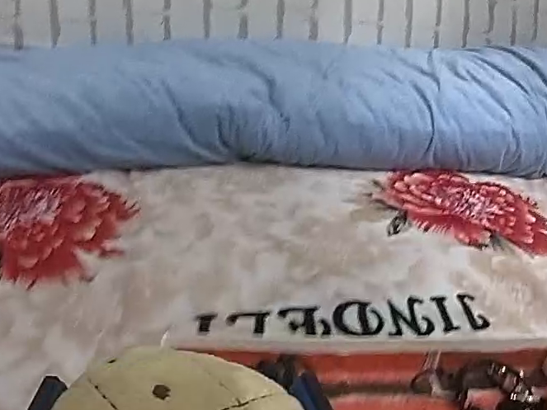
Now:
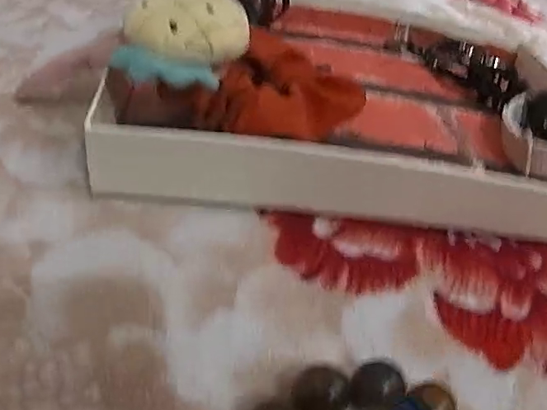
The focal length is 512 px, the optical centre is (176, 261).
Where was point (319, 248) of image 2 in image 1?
out of view
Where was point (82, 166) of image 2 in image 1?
out of view
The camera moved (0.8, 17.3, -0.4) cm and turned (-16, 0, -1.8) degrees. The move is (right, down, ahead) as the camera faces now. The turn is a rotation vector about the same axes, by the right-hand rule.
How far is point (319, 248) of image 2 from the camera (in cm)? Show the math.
In image 1: out of view, so can't triangulate
Depth by eye ≈ 20.8 cm
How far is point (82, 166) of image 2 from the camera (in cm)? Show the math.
In image 1: out of view, so can't triangulate
Depth by eye ≈ 23.8 cm
